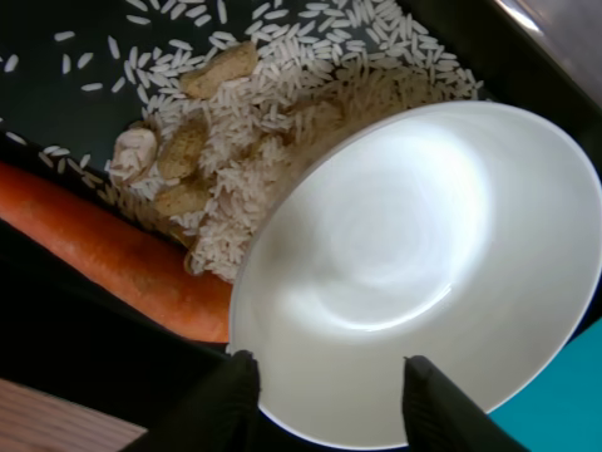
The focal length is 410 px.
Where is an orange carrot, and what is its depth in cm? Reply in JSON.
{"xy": [79, 239], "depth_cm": 14.1}
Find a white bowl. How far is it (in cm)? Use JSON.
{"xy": [433, 251], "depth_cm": 16.6}
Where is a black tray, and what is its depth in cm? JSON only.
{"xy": [5, 102], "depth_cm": 13.7}
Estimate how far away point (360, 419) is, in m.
0.146
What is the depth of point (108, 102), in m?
0.140
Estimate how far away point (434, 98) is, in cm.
14.6
